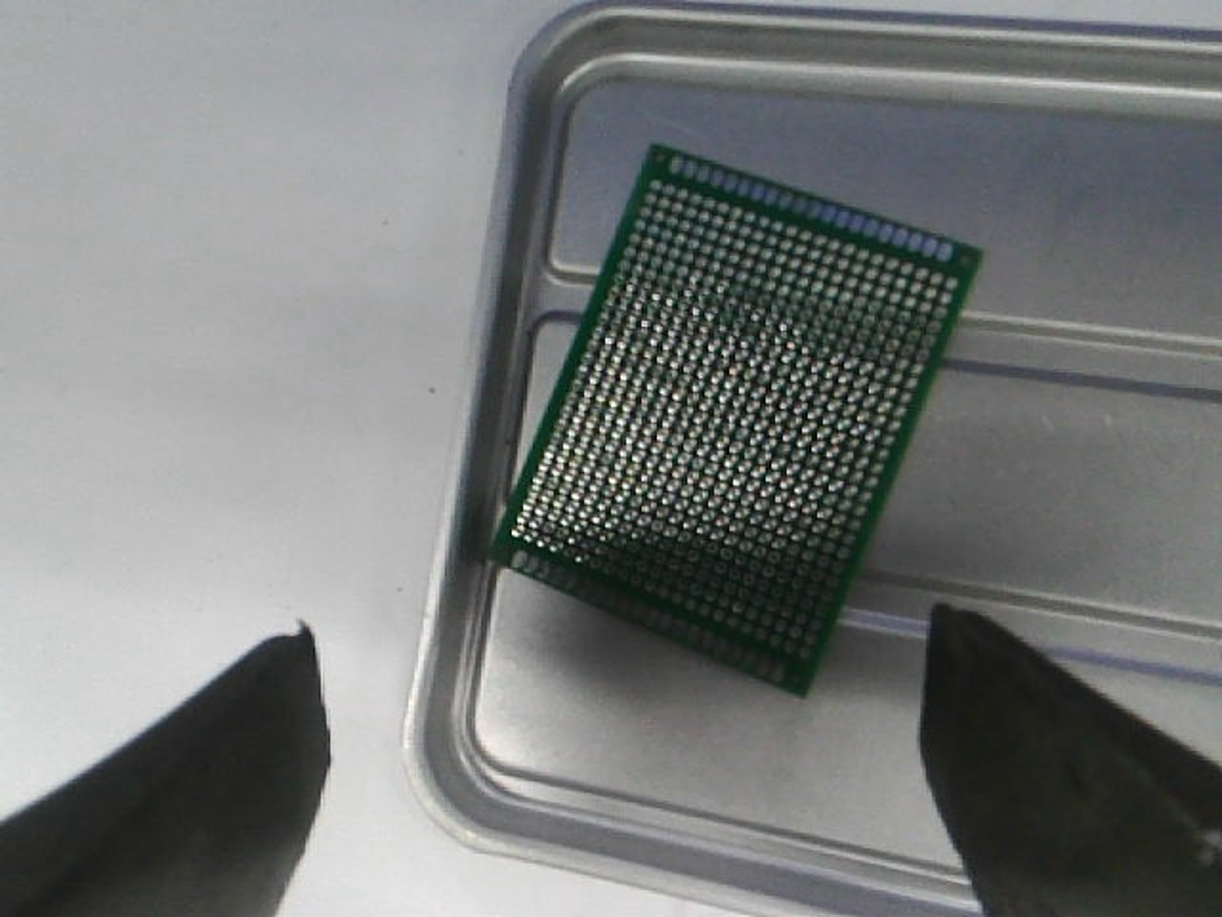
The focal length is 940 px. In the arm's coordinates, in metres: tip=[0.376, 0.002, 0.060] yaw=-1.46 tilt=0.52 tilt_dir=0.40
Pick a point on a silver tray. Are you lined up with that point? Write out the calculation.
Silver tray: at (569, 740)
Going straight down, the gripper lands at: (671, 657)
Offset right in the image ≈ -0.019 m
Offset up in the image ≈ -0.014 m
Image right, in the arm's axes = (cos(yaw), sin(yaw)) = (cos(-1.46), sin(-1.46)) = (0.111, -0.994)
Image up, in the arm's axes = (-sin(yaw), cos(yaw)) = (0.994, 0.111)
Move = offset right × image right + offset up × image up = -0.019 × (0.111, -0.994) + (-0.014) × (0.994, 0.111) = (-0.016, 0.017) m
Target = tip + move = (0.376, 0.002) + (-0.016, 0.017) = (0.360, 0.019) m
Length of the move = √((-0.016)² + 0.017²) = 0.023 m
Lined up (within 0.02 m)? 0.023 ≥ 0.02, so no
